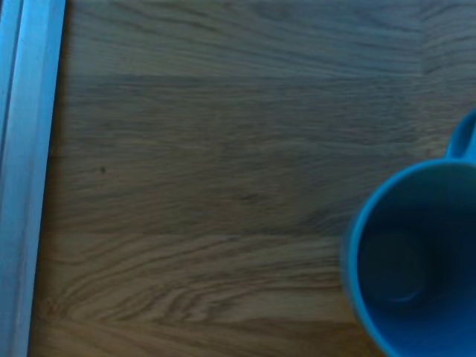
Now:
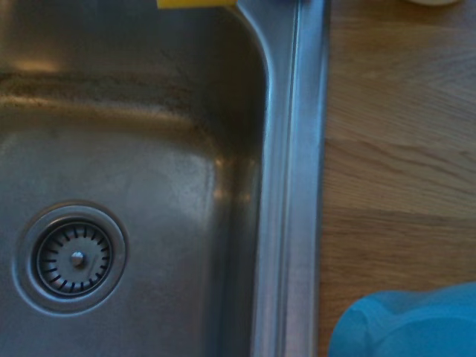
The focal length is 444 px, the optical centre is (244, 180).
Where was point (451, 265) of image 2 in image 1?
[203, 129]
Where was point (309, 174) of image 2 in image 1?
[38, 38]
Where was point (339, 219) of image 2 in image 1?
[82, 88]
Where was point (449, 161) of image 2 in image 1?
[208, 17]
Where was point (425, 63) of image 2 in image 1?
out of view
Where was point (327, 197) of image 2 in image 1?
[69, 65]
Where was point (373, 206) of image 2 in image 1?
[121, 72]
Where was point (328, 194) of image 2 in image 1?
[71, 62]
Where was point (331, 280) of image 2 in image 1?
[70, 153]
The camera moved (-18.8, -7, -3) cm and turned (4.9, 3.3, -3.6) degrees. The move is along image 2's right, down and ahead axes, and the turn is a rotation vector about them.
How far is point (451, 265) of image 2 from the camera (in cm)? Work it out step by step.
Match in image 1: (203, 129)
Lens distortion: small
Corrected for the turn = (203, 129) rotated by (-4.9, -3.3, 3.6) degrees = (179, 164)
Shift in x = 179 - 451 = -272 px
Pixels from centre = 179 - 244 = -65 px
Depth = (focal length * move right - pixels from centre * move ahead) / shift = (444 * (-18.8) - (-65) * (-3)) / (-272) = (-8347.2 - 195) / (-272) = -8542.2 / (-272) = 31.4 cm
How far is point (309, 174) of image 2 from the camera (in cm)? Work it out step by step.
Match in image 1: (38, 38)
Lens distortion: small
Corrected for the turn = (38, 38) rotated by (-4.9, -3.3, 3.6) degrees = (20, 62)
Shift in x = 20 - 309 = -289 px
Pixels from centre = 20 - 244 = -224 px
Depth = (focal length * move right - pixels from centre * move ahead) / shift = (444 * (-18.8) - (-224) * (-3)) / (-289) = (-8347.2 - 672) / (-289) = -9019.2 / (-289) = 31.2 cm
